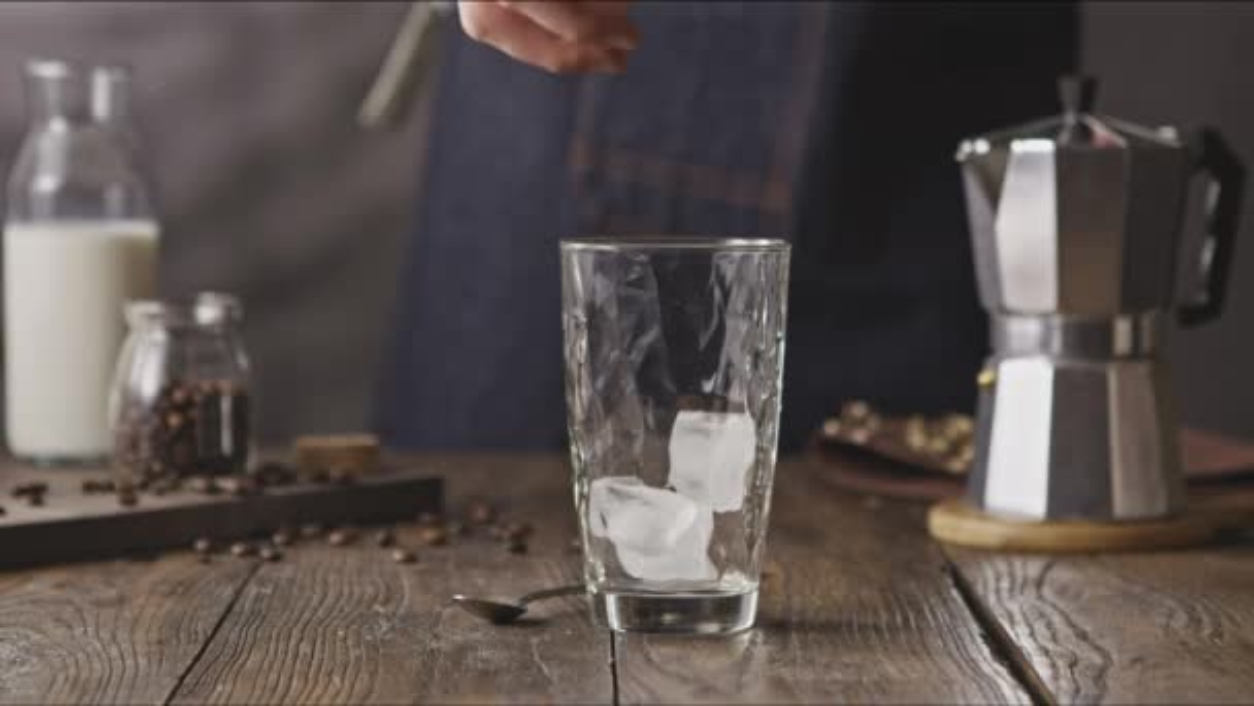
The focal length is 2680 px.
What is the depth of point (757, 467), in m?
1.038
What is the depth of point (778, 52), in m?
1.691
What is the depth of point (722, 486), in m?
1.023
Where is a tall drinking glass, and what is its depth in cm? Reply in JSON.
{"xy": [673, 424], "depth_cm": 101.4}
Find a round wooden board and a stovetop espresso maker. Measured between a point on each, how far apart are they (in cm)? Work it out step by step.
Round wooden board: at (1069, 531), depth ≈ 122.3 cm
Stovetop espresso maker: at (1090, 308), depth ≈ 123.8 cm
Offset in the image plane ≈ 10.3 cm
Depth offset = 123.8 - 122.3 = 1.5 cm
Straight-line distance = sqrt(offset in the image plane^2 + depth offset^2) = sqrt(10.3^2 + 1.5^2) = 10.4 cm
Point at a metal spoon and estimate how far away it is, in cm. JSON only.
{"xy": [510, 605], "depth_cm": 106.1}
